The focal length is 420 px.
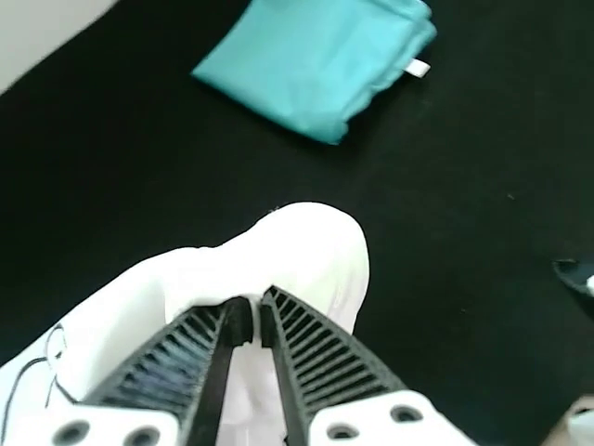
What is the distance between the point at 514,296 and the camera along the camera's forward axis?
0.297 metres

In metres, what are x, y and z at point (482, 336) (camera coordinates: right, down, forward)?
(0.132, 0.081, 0.287)

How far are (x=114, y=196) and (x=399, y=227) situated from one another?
0.244 m

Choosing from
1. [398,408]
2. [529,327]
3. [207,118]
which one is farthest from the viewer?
[207,118]

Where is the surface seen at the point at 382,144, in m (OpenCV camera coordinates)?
(0.083, -0.063, 0.366)

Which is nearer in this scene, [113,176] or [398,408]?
[398,408]

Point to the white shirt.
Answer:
(311,252)

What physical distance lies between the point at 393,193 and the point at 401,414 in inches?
10.97

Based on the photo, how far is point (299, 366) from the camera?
91 millimetres

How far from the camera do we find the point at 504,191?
1.097 feet

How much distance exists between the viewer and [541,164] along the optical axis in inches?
13.44

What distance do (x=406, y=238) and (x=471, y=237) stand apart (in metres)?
0.047

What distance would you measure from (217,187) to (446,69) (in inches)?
9.45

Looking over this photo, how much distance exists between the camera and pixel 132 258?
341mm

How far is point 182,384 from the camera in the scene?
8.5 cm

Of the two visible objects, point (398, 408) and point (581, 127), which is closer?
point (398, 408)

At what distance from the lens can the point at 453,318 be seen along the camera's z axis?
295 mm

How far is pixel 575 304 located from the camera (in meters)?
0.290
